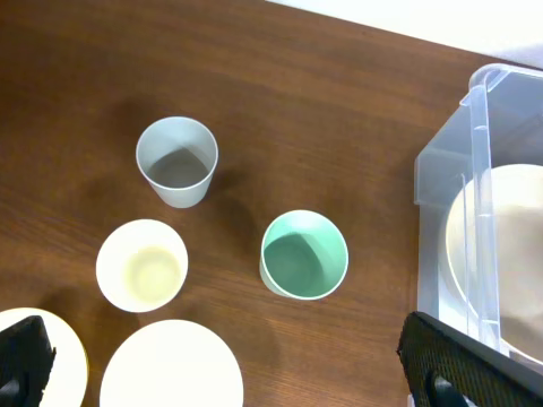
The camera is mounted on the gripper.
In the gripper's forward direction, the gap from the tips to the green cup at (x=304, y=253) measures 10.2in.
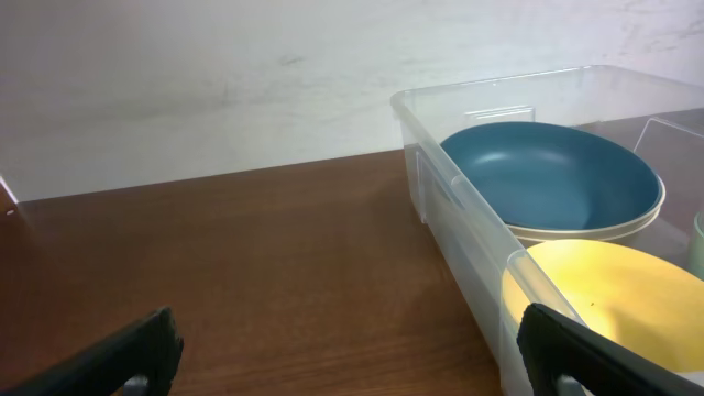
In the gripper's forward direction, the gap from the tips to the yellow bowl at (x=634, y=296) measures 4.8in.
